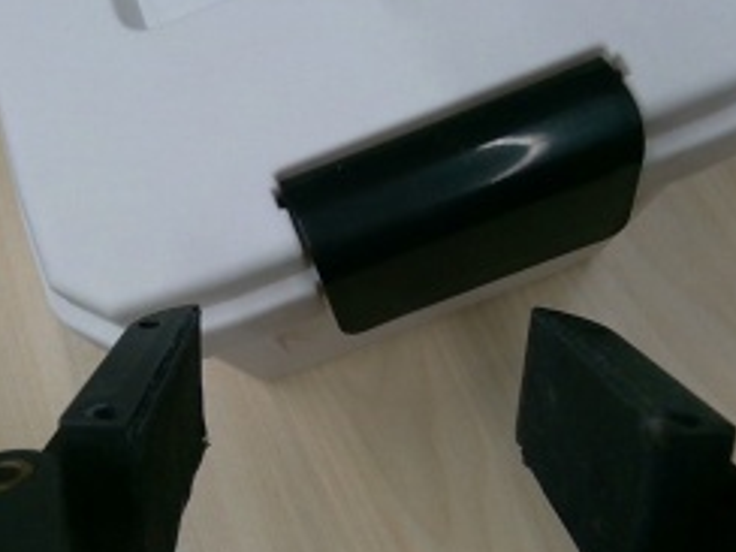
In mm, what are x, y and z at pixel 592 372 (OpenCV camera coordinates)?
(28, 12, 84)

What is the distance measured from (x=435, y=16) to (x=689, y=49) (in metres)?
0.049

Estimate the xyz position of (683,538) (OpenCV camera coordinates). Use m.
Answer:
(0.034, 0.029, 0.074)

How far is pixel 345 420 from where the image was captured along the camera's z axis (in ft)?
0.846

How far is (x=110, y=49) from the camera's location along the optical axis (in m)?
0.139

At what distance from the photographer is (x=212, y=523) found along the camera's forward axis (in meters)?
0.248

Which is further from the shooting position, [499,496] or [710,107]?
[499,496]

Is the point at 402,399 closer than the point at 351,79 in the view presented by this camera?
No

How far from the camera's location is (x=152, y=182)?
129 millimetres

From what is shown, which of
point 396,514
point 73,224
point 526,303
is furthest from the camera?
point 526,303

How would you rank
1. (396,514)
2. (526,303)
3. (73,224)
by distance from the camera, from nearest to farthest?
(73,224), (396,514), (526,303)

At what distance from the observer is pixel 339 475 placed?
0.826ft

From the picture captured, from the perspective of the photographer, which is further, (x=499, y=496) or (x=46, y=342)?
(x=46, y=342)

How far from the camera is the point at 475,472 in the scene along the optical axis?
25.1 centimetres

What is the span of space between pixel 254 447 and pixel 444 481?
0.245 ft

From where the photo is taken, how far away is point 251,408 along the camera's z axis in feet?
0.854

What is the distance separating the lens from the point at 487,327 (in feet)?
0.874

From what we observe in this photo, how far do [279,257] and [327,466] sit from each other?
0.492 ft

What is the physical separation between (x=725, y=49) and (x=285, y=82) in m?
0.085

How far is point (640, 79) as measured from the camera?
0.132m

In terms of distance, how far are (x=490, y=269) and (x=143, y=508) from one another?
0.093m

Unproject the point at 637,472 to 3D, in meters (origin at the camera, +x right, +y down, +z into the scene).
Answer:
(0.029, 0.022, 0.074)

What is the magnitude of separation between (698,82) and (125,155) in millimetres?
112
